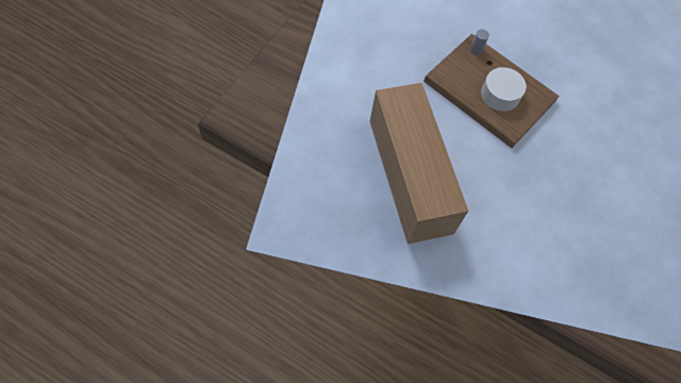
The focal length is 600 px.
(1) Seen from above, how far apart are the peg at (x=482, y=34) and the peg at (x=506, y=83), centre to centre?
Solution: About 0.051 m
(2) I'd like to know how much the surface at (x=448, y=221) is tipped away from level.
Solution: About 90°
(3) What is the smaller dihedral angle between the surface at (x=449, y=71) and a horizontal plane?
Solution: About 0°
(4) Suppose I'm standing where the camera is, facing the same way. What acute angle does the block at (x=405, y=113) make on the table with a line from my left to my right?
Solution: About 76°
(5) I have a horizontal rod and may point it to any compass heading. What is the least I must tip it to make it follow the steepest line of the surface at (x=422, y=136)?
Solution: About 0°
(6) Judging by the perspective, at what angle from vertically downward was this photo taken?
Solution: About 26°
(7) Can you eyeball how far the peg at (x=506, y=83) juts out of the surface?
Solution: About 0.017 m
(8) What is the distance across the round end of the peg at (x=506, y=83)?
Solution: About 0.035 m
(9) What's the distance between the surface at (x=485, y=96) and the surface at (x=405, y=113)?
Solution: About 0.092 m
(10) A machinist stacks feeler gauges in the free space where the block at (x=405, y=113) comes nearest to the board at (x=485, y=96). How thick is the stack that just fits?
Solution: About 0.034 m
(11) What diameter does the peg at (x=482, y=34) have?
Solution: About 0.012 m
